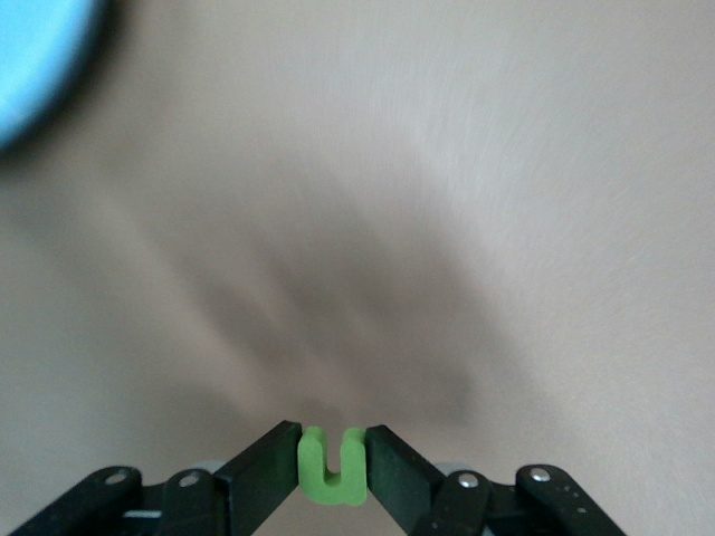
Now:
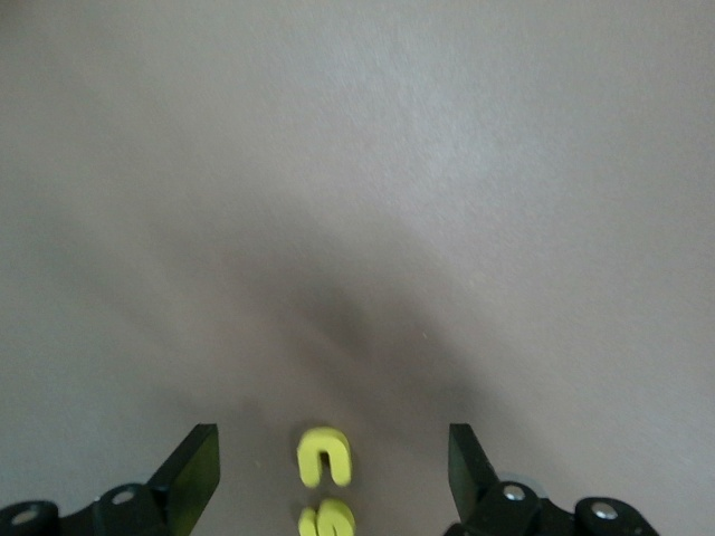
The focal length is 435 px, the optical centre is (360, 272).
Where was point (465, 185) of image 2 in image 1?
[525, 428]
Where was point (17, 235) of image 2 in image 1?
[84, 409]
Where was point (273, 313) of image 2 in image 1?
[324, 511]
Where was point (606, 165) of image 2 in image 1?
[668, 428]
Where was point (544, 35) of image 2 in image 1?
[626, 301]
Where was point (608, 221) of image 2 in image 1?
[662, 478]
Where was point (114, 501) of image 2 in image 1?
on the gripper
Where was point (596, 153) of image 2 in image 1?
[660, 416]
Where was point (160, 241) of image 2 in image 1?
[221, 435]
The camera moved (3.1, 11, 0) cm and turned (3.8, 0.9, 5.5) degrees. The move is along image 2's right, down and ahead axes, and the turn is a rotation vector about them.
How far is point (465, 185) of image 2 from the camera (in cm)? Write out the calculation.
Match in image 1: (525, 428)
Lens distortion: small
Corrected for the turn = (525, 428) rotated by (-3.8, -0.9, -5.5) degrees = (537, 444)
Parallax in y = 444 - 185 = 259 px
Pixels from centre = 444 - 272 = 172 px
Depth = (focal length * move down - pixels from centre * move ahead) / parallax = (435 * 11 - 172 * 0) / 259 = (4785 - 0) / 259 = 4785 / 259 = 18.5 cm
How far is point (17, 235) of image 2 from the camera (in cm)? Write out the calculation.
Match in image 1: (84, 409)
Lens distortion: small
Corrected for the turn = (84, 409) rotated by (-3.8, -0.9, -5.5) degrees = (83, 470)
Parallax in y = 470 - 235 = 235 px
Pixels from centre = 470 - 272 = 198 px
Depth = (focal length * move down - pixels from centre * move ahead) / parallax = (435 * 11 - 198 * 0) / 235 = (4785 - 0) / 235 = 4785 / 235 = 20.4 cm
